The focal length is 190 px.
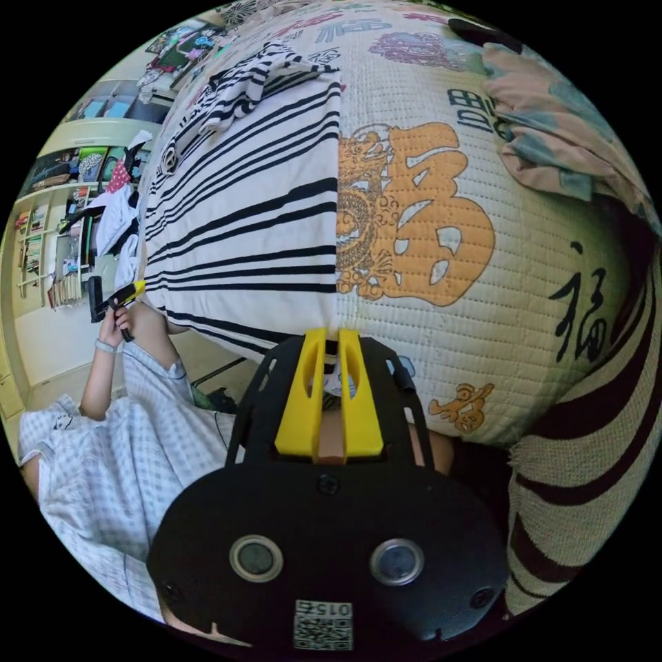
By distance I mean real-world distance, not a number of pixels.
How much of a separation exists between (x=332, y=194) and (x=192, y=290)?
0.249 meters

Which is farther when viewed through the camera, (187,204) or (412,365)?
(187,204)

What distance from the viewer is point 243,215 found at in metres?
0.167

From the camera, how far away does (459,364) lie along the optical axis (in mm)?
116

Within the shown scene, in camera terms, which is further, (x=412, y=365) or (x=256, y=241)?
(x=256, y=241)

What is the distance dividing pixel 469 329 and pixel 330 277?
10.6 cm

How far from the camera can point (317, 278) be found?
149 mm

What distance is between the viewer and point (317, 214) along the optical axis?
135 millimetres

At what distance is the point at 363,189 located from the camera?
116 millimetres

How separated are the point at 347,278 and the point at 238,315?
0.135 m

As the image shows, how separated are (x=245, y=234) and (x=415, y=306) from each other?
0.174m

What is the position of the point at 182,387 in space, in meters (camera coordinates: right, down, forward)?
(-0.313, 0.106, 0.329)

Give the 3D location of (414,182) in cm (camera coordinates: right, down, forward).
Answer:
(5.7, -10.5, 10.1)

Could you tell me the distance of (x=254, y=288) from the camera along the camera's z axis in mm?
184

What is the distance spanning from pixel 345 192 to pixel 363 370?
12.7 centimetres

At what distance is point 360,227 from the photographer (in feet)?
0.411

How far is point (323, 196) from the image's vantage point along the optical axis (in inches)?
5.05

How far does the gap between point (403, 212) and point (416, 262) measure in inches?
1.43

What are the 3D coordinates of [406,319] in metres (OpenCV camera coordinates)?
(0.051, -0.012, 0.126)

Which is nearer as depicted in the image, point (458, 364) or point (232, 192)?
point (458, 364)

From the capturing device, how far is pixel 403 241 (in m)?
0.116

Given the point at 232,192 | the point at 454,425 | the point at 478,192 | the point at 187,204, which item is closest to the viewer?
the point at 478,192

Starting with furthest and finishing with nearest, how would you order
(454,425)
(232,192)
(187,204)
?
1. (187,204)
2. (232,192)
3. (454,425)
